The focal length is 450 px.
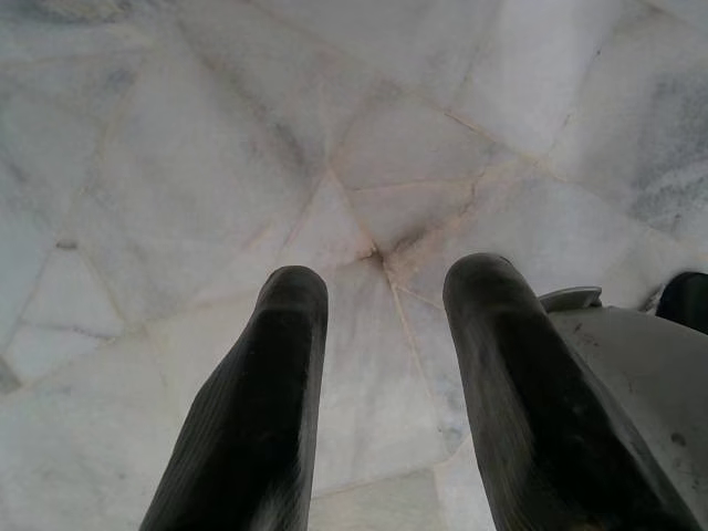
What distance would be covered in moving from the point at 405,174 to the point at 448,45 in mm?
179

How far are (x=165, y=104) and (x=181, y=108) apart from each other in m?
0.03

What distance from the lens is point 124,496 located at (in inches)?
27.26

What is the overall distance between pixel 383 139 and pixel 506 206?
0.19 metres

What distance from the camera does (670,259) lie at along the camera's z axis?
1.948ft

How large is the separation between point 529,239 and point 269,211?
360mm

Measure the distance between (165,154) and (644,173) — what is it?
65.8 centimetres

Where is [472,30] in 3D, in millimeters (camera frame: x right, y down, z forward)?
(152, -313, 595)

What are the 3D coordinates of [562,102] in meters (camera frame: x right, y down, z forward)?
(0.271, -0.216, 0.592)

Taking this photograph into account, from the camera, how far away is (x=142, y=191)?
2.127 feet

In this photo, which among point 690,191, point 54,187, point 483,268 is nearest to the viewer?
point 483,268

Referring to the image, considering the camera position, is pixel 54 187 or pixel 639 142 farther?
pixel 54 187

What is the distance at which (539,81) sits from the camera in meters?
0.59

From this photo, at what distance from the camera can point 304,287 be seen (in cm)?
8.9

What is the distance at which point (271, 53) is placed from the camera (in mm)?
615

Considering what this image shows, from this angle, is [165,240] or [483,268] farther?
[165,240]

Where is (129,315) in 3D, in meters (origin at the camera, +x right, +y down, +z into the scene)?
(-0.340, 0.075, 0.665)

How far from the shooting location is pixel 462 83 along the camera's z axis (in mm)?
600

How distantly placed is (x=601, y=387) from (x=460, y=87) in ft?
1.98

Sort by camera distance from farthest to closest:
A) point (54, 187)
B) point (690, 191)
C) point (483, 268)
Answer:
point (54, 187) → point (690, 191) → point (483, 268)

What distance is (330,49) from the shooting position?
1.998 feet

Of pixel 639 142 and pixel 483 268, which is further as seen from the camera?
pixel 639 142

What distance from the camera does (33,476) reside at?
0.70 metres
